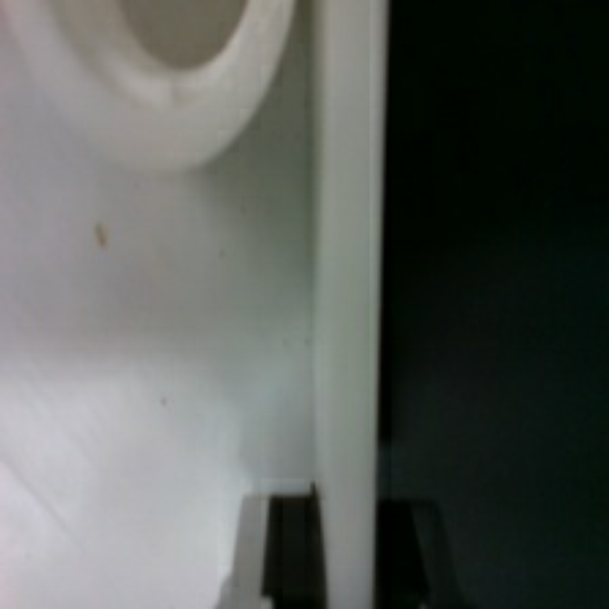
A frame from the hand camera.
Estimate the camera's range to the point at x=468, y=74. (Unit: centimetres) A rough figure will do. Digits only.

11

